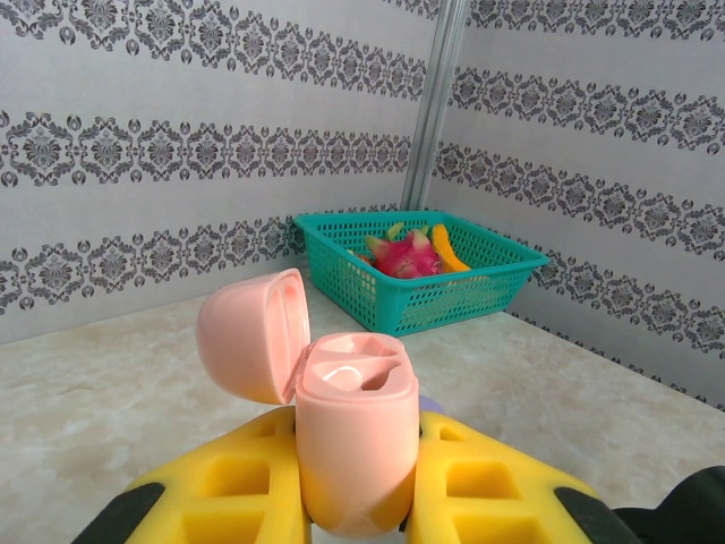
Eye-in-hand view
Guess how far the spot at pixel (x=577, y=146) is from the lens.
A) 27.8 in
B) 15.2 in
A

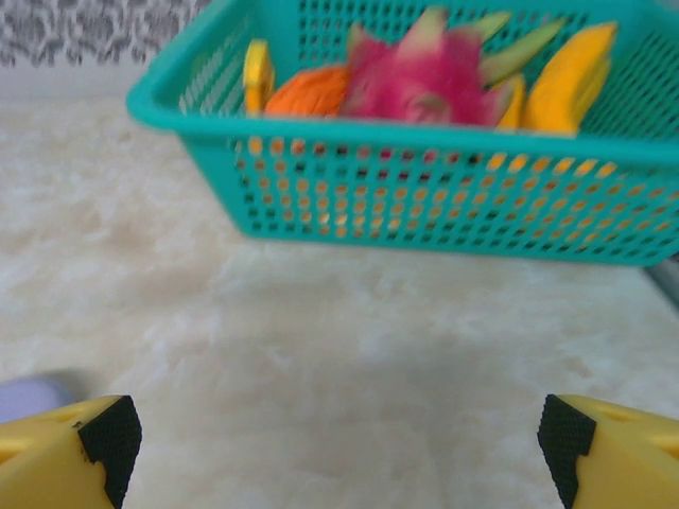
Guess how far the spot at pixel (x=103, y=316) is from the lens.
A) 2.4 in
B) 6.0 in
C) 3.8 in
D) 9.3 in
D

